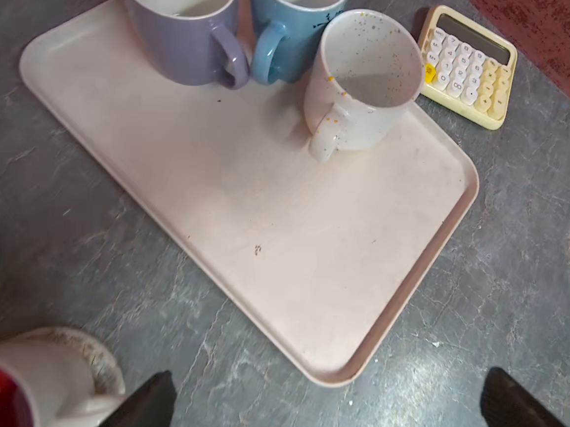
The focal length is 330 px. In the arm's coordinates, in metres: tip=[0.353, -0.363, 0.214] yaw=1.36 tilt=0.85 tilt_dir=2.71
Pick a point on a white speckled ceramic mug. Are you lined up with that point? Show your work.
White speckled ceramic mug: at (376, 63)
Where the gripper would land if it went straight down: (267, 353)
Gap right in the picture ≈ 0.085 m
Gap up in the picture ≈ 0.241 m
Picture right, in the arm's axes = (cos(yaw), sin(yaw)) = (cos(1.36), sin(1.36)) = (0.209, 0.978)
Picture up, in the arm's axes = (-sin(yaw), cos(yaw)) = (-0.978, 0.209)
Move = gap right × picture right + gap up × picture up = 0.085 × (0.209, 0.978) + 0.241 × (-0.978, 0.209) = (-0.218, 0.133) m
Goal = tip + move = (0.353, -0.363) + (-0.218, 0.133) = (0.135, -0.230) m
Distance to move = √((-0.218)² + 0.133²) = 0.255 m
Lined up (within 0.02 m)? 0.255 ≥ 0.02, so no
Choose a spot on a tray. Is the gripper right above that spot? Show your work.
Tray: at (317, 241)
Where the gripper would land if it went straight down: (267, 353)
Gap right in the picture ≈ 0.040 m
Gap up in the picture ≈ 0.089 m
Picture right, in the arm's axes = (cos(yaw), sin(yaw)) = (cos(1.36), sin(1.36)) = (0.209, 0.978)
Picture up, in the arm's axes = (-sin(yaw), cos(yaw)) = (-0.978, 0.209)
Move = gap right × picture right + gap up × picture up = 0.040 × (0.209, 0.978) + 0.089 × (-0.978, 0.209) = (-0.079, 0.058) m
Goal = tip + move = (0.353, -0.363) + (-0.079, 0.058) = (0.274, -0.305) m
Distance to move = √((-0.079)² + 0.058²) = 0.098 m
Lined up (within 0.02 m)? 0.098 ≥ 0.02, so no
